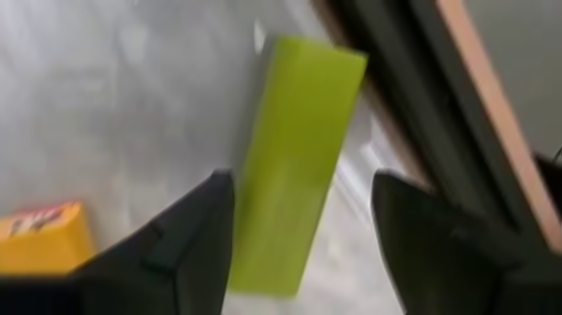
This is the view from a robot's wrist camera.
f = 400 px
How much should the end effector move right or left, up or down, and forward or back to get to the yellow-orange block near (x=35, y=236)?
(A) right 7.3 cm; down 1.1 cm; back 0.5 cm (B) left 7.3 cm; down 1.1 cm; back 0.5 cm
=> B
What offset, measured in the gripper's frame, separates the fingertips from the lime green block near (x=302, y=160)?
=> Left 0.1 cm; up 0.9 cm; forward 0.0 cm
